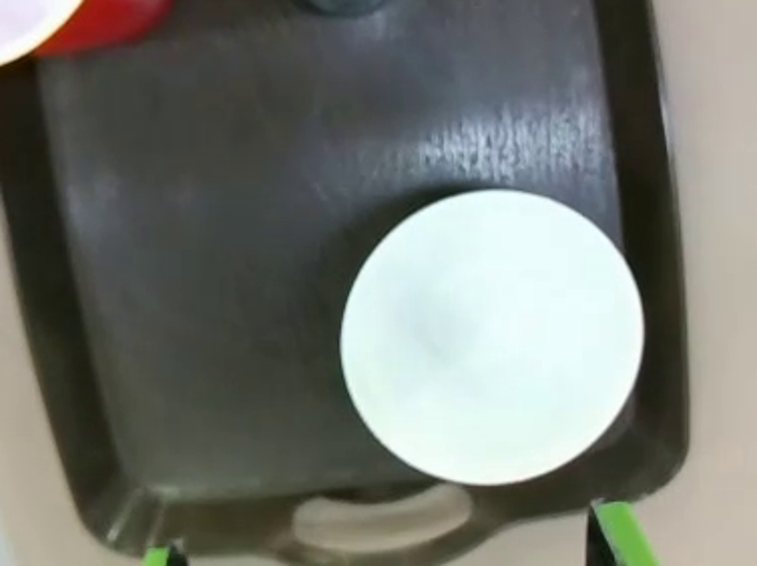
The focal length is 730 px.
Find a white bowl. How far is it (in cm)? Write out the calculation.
Pixel: (492, 314)
Opposite edges: (385, 445), (598, 232)
Span in the image = √((598 − 385)² + (445 − 232)²) = 301 px
True span ≈ 10.9 cm
Depth = focal length × true span / span in the image = 730 × 10.9 / 301 = 26.4 cm
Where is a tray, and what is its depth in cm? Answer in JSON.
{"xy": [203, 177], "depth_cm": 30.3}
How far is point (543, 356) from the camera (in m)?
0.261
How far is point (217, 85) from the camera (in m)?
0.296
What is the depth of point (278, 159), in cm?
30.1
